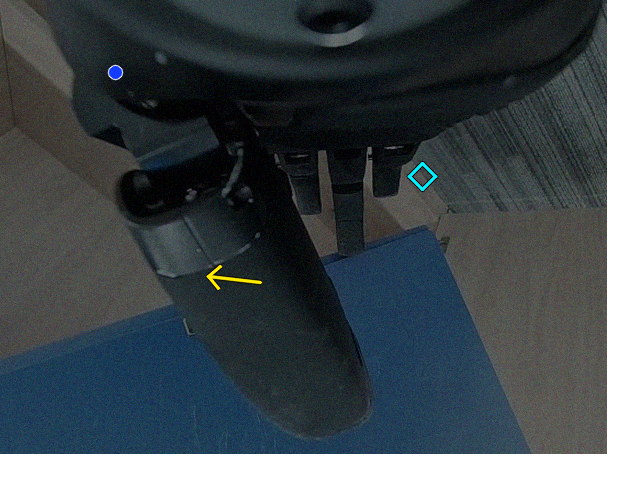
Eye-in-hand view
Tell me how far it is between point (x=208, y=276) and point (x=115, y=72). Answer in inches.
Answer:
1.4 inches
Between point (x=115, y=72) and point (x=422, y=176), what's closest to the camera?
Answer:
Point (x=115, y=72)
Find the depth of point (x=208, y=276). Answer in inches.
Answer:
2.5 inches
